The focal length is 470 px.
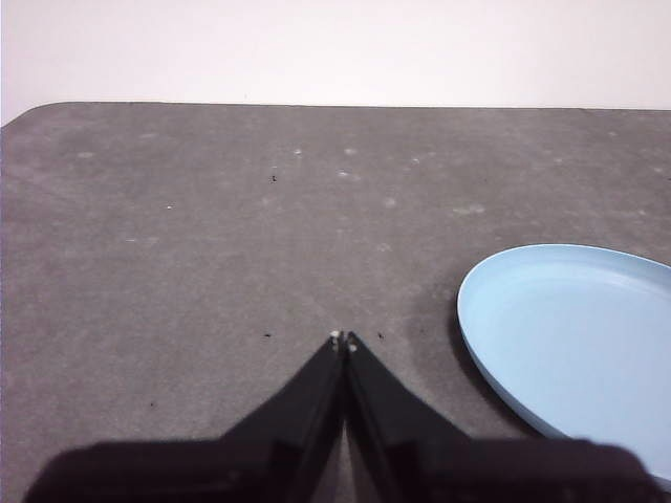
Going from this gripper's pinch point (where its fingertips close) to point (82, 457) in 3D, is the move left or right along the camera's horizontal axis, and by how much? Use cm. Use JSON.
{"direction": "left", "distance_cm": 3.0}

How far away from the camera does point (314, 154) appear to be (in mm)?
575

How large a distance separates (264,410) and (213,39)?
0.704m

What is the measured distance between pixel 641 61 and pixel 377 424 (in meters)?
0.896

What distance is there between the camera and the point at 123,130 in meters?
0.611

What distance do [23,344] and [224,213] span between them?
196mm

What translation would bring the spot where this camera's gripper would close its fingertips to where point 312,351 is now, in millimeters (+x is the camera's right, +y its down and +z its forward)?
(-19, 35, 162)

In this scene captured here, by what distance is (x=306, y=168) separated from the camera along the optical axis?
1.769 feet

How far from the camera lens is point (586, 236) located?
43.7 cm

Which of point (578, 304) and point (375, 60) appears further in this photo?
point (375, 60)

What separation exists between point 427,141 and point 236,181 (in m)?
0.269

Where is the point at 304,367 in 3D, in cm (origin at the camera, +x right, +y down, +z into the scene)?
(-0.9, 2.6, 10.7)

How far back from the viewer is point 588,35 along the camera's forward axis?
2.410 feet

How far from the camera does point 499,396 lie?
0.255 m

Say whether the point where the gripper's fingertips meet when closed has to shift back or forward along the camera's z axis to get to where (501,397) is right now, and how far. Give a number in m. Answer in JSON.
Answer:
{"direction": "forward", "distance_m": 0.122}

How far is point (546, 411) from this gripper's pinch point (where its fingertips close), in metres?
0.179

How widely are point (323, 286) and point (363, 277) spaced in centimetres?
3.3

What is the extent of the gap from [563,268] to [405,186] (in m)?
0.197

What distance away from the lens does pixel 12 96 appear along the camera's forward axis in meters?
0.696

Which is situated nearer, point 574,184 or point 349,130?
point 574,184

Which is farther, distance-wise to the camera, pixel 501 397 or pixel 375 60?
pixel 375 60

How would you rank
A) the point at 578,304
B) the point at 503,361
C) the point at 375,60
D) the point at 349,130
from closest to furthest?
the point at 503,361 → the point at 578,304 → the point at 349,130 → the point at 375,60

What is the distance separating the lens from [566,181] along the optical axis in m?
0.538

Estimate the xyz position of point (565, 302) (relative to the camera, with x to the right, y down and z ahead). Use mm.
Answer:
(159, 36, 342)

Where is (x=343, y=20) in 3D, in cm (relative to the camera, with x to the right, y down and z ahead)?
(0.0, -33.5, 68.9)

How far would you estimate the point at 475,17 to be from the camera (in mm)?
705

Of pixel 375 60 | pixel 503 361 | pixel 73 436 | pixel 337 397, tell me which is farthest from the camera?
pixel 375 60
